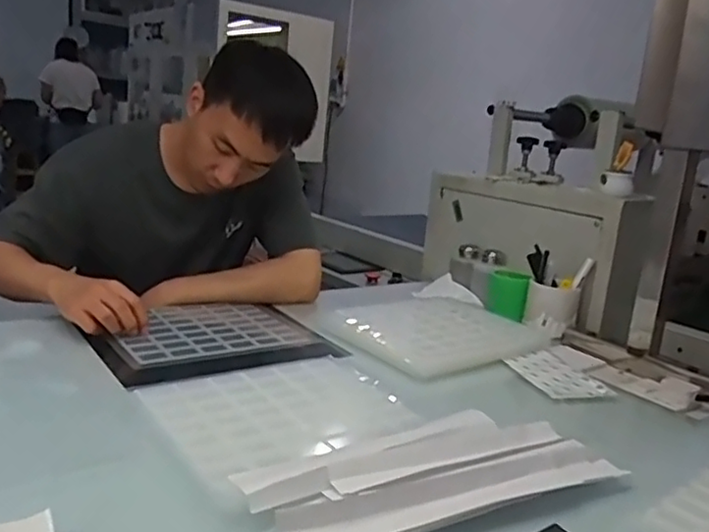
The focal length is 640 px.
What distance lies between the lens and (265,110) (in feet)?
3.51

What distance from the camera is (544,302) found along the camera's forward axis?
3.737 ft

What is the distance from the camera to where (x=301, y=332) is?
1.04m

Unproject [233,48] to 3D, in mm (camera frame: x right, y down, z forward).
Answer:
(-195, -349, 1030)

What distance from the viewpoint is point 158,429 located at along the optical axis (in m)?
0.64

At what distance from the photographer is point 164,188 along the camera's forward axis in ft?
3.99

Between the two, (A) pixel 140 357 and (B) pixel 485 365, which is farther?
(B) pixel 485 365

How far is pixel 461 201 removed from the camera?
1428 mm

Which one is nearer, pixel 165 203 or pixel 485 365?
pixel 485 365

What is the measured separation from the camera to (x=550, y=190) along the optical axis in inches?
50.37

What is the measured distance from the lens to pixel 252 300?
3.931 feet

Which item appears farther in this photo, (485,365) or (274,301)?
(274,301)

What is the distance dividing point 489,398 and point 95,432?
49.6cm

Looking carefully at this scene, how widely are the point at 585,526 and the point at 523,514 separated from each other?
5.3 centimetres

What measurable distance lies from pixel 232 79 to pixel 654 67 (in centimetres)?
68.9

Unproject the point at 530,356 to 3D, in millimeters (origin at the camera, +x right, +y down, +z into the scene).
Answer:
(278, 143, 1014)

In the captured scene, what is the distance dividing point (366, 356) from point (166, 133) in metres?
0.61

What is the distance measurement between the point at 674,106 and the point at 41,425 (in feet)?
3.59

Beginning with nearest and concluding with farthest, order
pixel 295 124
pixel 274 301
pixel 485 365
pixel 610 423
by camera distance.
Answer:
pixel 610 423, pixel 485 365, pixel 295 124, pixel 274 301

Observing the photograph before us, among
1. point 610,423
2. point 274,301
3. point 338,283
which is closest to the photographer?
point 610,423

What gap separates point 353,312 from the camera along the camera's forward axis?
1.06 metres

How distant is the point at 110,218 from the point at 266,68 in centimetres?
41.0

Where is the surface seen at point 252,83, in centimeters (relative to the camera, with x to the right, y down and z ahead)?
(-16.6, -29.8, 105.0)
